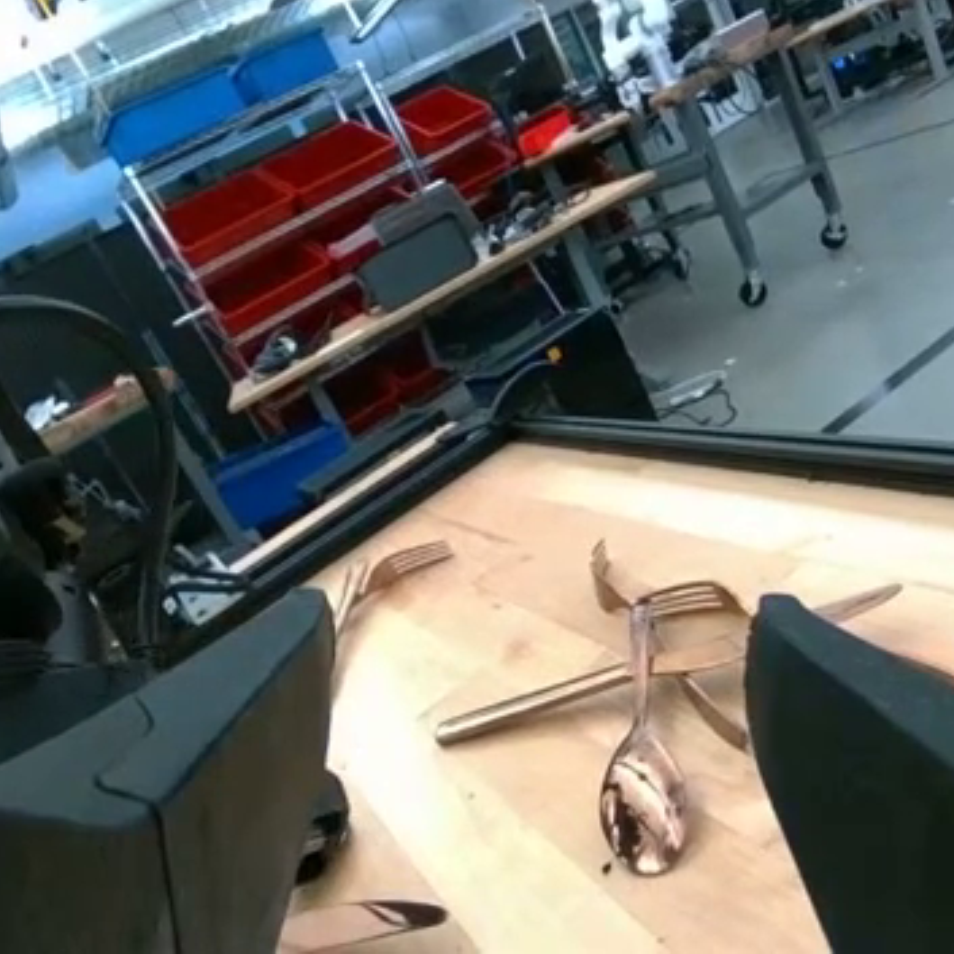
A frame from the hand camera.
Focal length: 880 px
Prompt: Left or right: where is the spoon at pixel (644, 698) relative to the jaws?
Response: I'd say right.

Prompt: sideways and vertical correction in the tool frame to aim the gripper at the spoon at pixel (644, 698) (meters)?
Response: Go 0.071 m to the right and 0.172 m down.

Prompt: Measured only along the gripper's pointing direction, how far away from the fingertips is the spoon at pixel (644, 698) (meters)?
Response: About 0.229 m along the axis.

